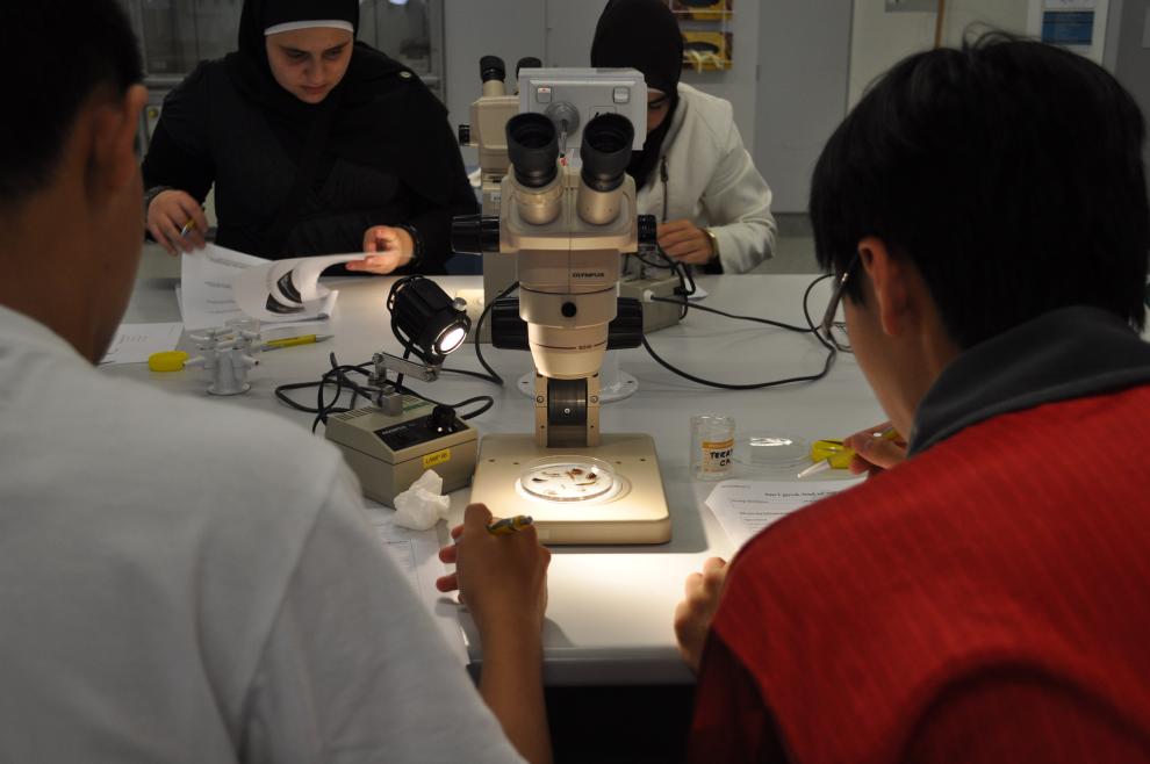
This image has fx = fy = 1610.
How far should the jaws open to grab the fibre optic light source box at pixel column 403, row 447? Tell me briefly.
Answer:
Around 0.11 meters across.
Seen from the camera, which is farther off, the microscope stage plate at pixel column 579, row 517 or the white paper handout at pixel column 254, row 288? Tell me briefly.
Answer:
The white paper handout, I'd say.
Bigger in real life: the olympus stereo microscope at pixel column 568, row 317 or the white paper handout at pixel column 254, row 288? Tell me briefly.
Answer:
The olympus stereo microscope is the larger one.
